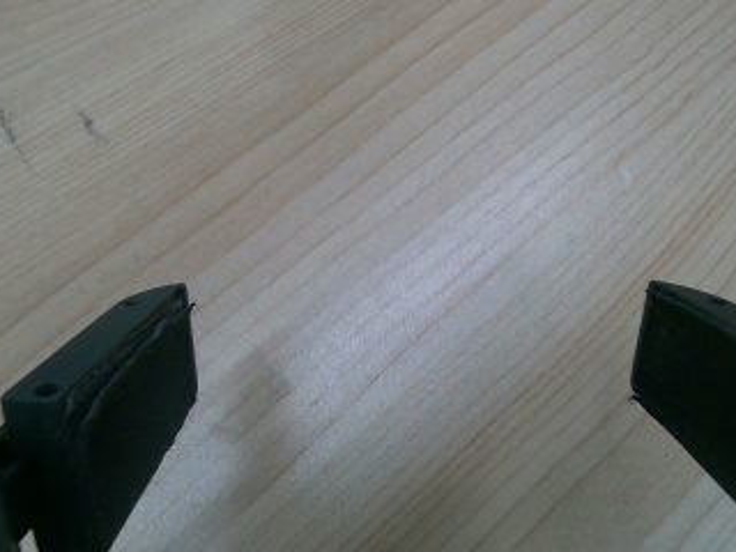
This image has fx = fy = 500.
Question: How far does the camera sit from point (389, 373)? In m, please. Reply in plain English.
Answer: Looking through the camera, point (389, 373) is about 0.126 metres away.

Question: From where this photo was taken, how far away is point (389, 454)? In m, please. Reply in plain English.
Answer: The camera is separated from point (389, 454) by 0.120 metres.

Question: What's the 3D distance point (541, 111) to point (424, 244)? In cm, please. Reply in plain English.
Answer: The vector from point (541, 111) to point (424, 244) has a length of 5.7 centimetres.

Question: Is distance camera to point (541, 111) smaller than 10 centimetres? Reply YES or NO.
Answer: NO

